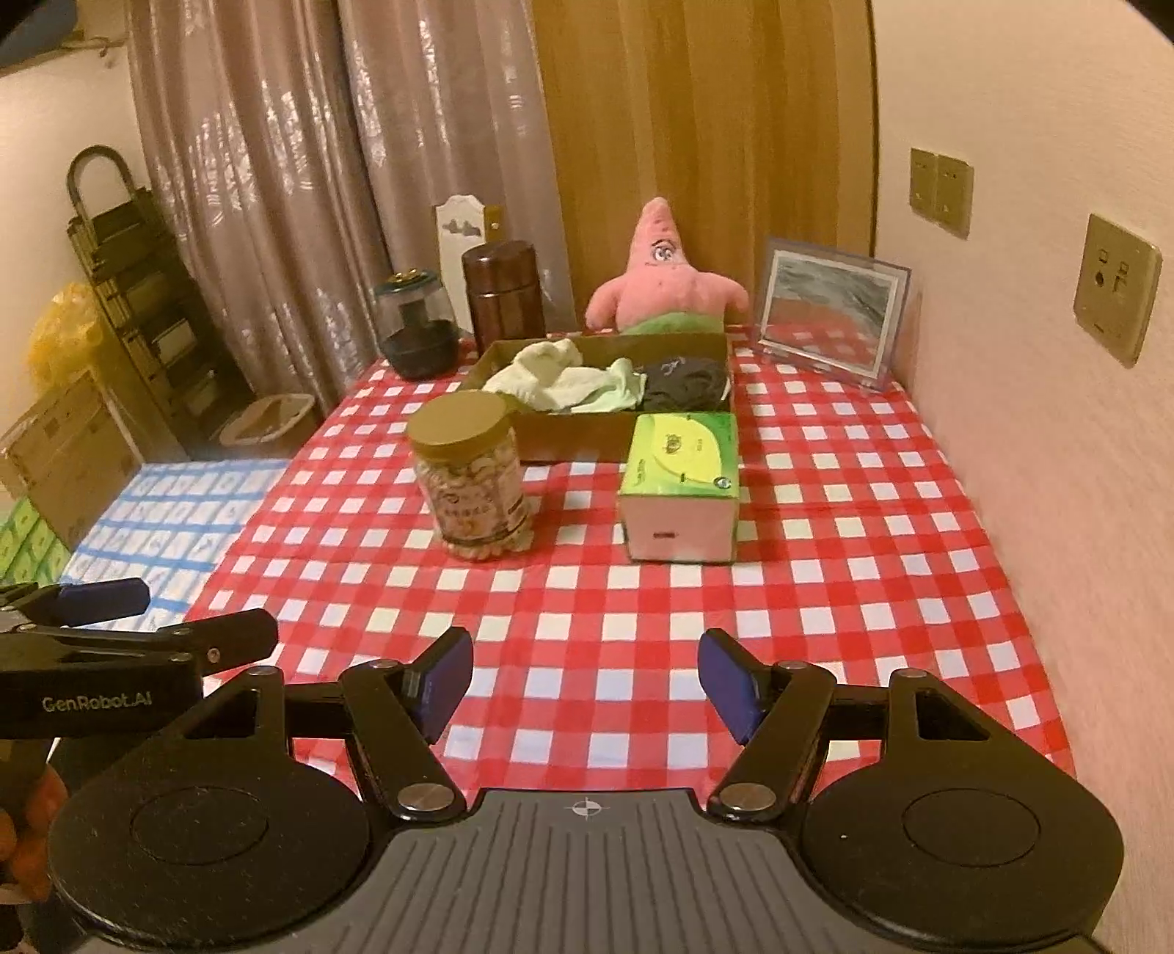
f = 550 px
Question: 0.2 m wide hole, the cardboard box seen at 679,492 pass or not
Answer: yes

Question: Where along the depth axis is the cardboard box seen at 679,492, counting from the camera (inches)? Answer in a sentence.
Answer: The camera sees the cardboard box seen at 679,492 at a depth of 17.0 in.

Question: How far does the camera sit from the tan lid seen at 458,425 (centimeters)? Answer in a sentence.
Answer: The tan lid seen at 458,425 appears at a camera distance of 46.1 cm.

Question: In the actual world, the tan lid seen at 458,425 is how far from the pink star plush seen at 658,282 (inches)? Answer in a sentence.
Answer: Between the tan lid seen at 458,425 and the pink star plush seen at 658,282, the distance is 15.7 in.

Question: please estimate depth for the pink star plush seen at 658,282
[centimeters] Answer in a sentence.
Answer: The distance between the lens and the pink star plush seen at 658,282 is 70.4 cm.

